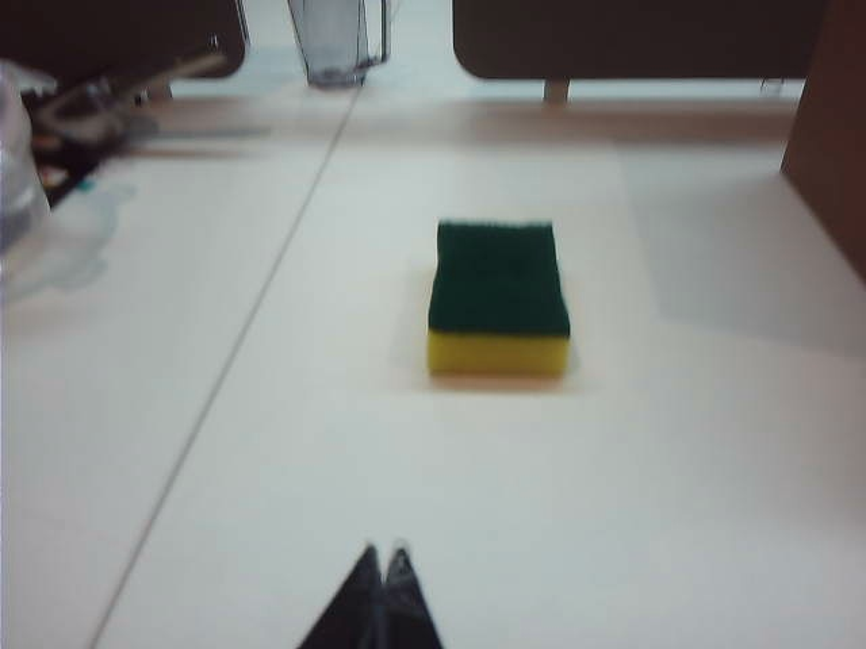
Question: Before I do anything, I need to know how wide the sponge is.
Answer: 0.067 m

